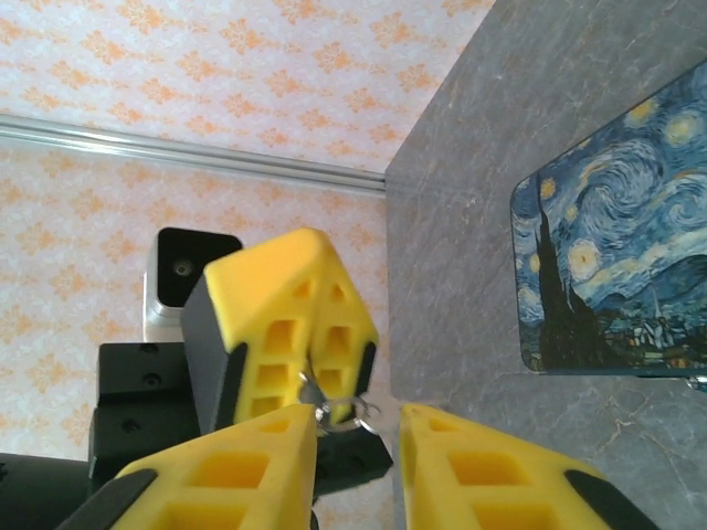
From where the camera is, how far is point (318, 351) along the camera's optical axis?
129 millimetres

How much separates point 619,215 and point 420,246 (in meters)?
0.430

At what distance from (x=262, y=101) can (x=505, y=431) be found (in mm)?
585

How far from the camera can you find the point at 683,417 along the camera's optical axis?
24.7 cm

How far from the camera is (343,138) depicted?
2.562 ft

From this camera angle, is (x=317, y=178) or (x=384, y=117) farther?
(x=317, y=178)

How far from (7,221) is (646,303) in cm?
87.6

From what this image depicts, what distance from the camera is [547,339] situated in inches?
10.05

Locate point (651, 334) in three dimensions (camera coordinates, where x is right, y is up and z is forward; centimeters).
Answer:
(13.1, -3.2, 19.1)

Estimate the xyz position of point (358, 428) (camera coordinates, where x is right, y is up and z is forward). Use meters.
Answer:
(0.000, -0.065, 0.168)

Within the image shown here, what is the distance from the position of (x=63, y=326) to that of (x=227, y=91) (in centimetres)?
45.4

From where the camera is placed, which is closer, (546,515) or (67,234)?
(546,515)

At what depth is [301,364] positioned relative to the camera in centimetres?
12.6

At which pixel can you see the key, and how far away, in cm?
[335, 411], 13.6 cm

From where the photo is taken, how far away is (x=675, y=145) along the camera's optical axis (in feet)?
0.617

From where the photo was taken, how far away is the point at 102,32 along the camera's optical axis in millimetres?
566

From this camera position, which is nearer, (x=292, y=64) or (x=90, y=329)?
(x=292, y=64)

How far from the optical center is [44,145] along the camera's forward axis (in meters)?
0.750
